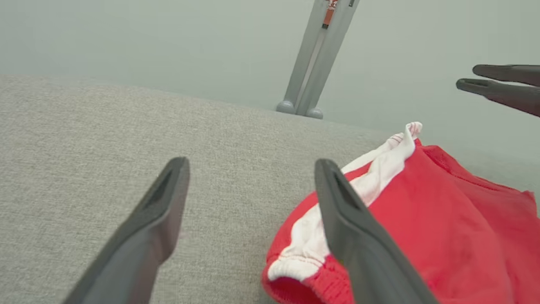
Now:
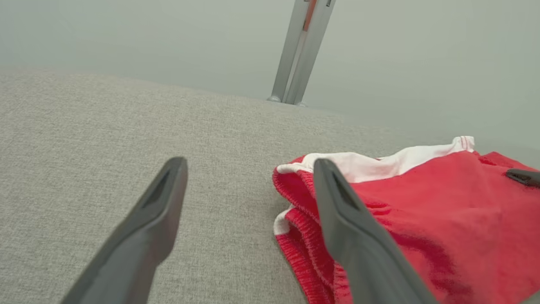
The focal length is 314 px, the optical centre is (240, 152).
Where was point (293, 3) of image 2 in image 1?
[313, 1]
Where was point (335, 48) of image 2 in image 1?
[354, 51]
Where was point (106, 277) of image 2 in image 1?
on the gripper
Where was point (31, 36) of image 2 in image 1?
[23, 30]
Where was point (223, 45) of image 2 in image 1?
[234, 45]
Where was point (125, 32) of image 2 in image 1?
[128, 28]
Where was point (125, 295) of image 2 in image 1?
on the gripper
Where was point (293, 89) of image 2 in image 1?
[308, 94]
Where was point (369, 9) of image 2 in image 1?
[394, 11]
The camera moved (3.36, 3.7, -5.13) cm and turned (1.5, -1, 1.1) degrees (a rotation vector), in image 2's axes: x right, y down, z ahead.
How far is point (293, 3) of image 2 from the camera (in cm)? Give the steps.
Same point in image 1: (313, 1)
Lens distortion: small
With the camera's turn undone = (313, 1) rotated by (-1.5, 1, -1.1) degrees = (315, 9)
Shift in x = 315 − 293 = 22 px
Pixels from centre = 315 − 240 = 75 px
Depth = (focal length × move right − pixels from centre × move ahead) ÷ shift = (314 × 3.36 − 75 × (-5.13)) ÷ 22 = (1055.04 − (-384.75)) ÷ 22 = 1439.79 ÷ 22 = 65.4 cm
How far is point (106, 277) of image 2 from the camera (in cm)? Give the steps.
Same point in image 1: it moves with the camera, so can't triangulate
Depth by eye ≈ 6.2 cm
